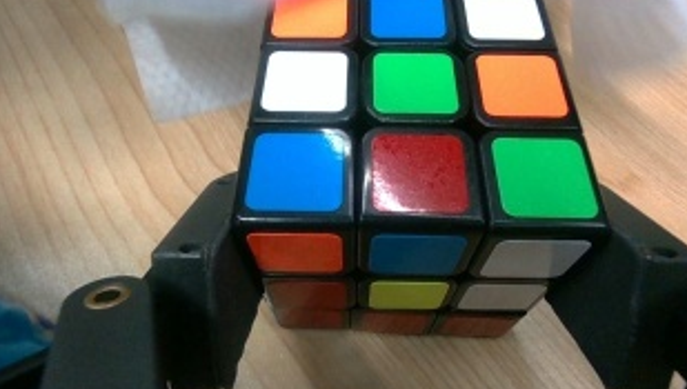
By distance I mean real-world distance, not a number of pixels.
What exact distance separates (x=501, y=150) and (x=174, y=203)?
9.7 cm

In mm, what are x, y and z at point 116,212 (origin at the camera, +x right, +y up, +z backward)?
(-63, -5, -136)

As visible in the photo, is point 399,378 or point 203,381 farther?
point 399,378

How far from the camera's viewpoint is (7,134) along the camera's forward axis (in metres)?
0.151

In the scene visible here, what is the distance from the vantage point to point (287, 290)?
3.34 inches

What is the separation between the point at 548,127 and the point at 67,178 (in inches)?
5.19

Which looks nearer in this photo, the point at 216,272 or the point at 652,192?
the point at 216,272

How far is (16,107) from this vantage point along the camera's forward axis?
0.156 m

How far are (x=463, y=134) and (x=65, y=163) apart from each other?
12.5 centimetres

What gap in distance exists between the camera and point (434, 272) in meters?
0.076

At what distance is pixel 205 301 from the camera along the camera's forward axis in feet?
0.209

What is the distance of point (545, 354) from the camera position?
0.373 ft

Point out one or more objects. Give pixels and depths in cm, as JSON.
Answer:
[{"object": "puzzle cube", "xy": [416, 154], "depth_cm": 7.0}]

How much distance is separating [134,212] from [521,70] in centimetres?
10.8

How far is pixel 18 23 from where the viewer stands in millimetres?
177

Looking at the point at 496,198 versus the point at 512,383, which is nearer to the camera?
the point at 496,198

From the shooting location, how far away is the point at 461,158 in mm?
70

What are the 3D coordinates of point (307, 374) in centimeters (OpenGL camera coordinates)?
(-0.8, -4.2, -11.3)
